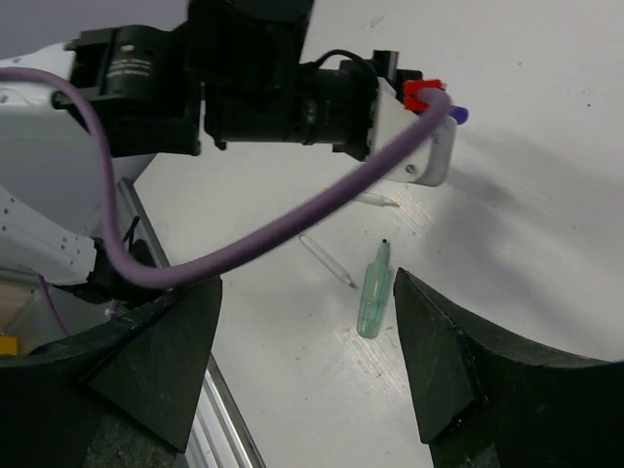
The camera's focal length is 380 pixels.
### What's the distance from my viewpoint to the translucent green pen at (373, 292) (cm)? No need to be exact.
44 cm or so.

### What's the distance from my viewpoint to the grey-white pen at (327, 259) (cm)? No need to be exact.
50 cm or so.

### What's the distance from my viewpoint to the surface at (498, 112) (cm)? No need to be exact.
45 cm or so.

